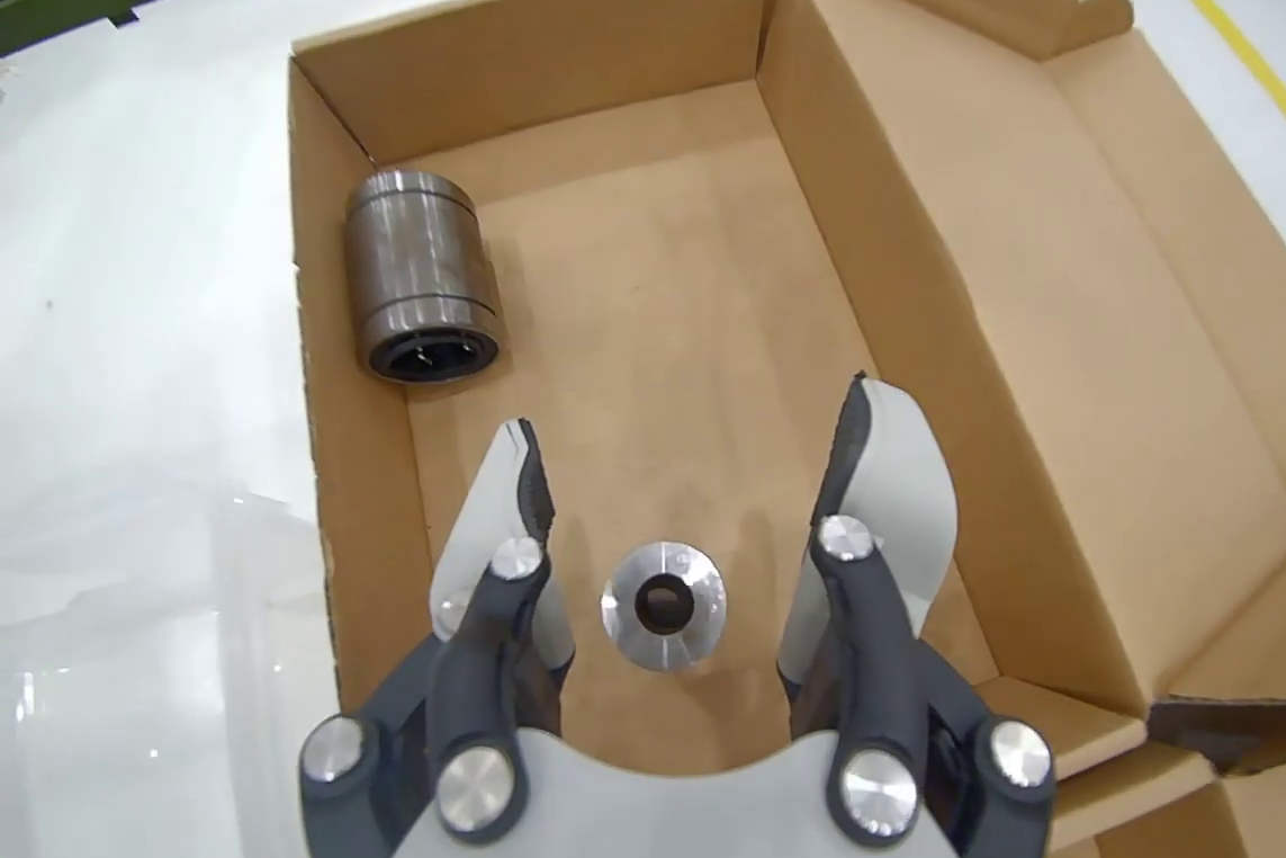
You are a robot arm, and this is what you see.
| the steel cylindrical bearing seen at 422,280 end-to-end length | 8.3cm. |
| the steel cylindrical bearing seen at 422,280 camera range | 19.3cm. |
